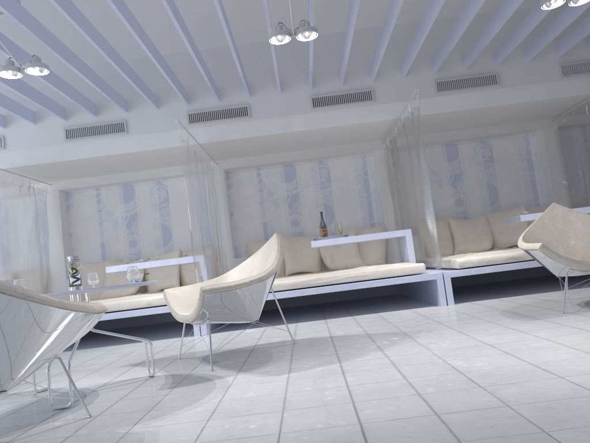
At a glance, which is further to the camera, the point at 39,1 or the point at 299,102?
the point at 299,102

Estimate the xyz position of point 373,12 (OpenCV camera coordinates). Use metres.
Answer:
(0.84, -2.22, 5.45)

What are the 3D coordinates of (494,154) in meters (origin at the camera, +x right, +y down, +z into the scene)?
(2.68, -0.89, 6.85)

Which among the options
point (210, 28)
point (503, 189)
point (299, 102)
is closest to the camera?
point (210, 28)

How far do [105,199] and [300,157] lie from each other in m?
2.70

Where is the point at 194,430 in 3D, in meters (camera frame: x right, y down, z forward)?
(-0.35, 0.72, 1.77)

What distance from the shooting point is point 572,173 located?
249 inches

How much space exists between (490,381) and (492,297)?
10.0 feet

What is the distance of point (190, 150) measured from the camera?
5196mm

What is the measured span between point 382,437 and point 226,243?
5.29 meters

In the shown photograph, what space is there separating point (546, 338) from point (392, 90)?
3.76 m

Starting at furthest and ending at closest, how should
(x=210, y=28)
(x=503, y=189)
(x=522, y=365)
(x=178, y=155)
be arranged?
(x=503, y=189), (x=178, y=155), (x=210, y=28), (x=522, y=365)

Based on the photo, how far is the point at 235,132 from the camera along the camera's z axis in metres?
5.73

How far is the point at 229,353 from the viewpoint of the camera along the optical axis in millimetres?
3383

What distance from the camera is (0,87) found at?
584cm

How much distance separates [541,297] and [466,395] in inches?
115

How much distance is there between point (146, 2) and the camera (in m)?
4.69

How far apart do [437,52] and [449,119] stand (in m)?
0.85

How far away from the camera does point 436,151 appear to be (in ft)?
22.5

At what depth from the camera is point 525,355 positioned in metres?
2.27

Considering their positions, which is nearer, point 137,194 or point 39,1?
point 39,1

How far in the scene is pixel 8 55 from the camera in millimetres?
4076

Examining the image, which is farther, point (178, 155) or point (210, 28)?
point (178, 155)
